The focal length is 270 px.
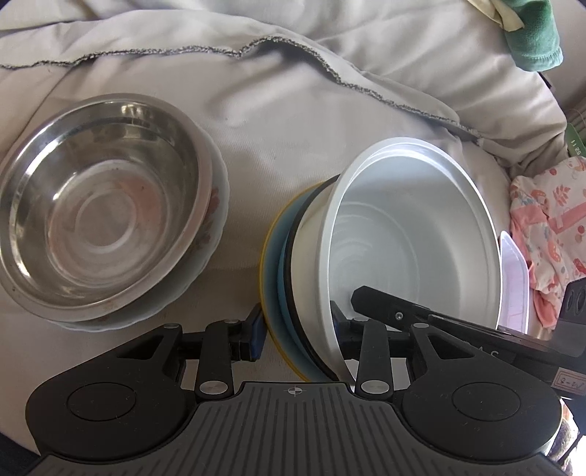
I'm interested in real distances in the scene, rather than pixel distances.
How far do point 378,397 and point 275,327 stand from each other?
0.061m

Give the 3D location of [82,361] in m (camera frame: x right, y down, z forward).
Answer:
(-0.154, 0.087, 0.140)

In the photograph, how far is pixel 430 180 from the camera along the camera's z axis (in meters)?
0.149

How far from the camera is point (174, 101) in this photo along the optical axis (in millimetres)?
247

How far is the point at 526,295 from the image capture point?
0.311m

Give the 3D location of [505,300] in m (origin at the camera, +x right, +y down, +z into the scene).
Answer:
(0.334, 0.094, 0.330)

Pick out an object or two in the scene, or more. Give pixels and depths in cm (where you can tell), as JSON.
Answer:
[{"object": "steel bowl", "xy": [102, 212], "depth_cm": 17.7}, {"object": "yellow plate", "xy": [264, 264]}, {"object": "green cloth", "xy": [530, 37]}, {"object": "flowered white dish", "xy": [216, 204], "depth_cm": 16.7}, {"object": "white lid", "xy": [516, 278], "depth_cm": 34.2}, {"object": "pink patterned cloth", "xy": [549, 234]}]

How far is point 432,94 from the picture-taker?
0.462 m

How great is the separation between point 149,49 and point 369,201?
35.1 cm

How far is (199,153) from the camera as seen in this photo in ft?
0.555

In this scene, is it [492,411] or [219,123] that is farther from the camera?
[219,123]

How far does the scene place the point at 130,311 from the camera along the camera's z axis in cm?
13.1

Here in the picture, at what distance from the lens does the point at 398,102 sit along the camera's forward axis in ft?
1.375

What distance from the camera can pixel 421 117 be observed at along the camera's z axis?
1.389ft

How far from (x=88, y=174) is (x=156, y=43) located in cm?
24.2

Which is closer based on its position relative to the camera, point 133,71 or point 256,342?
point 256,342

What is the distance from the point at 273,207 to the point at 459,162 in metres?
0.359

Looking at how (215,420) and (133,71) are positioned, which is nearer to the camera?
(215,420)
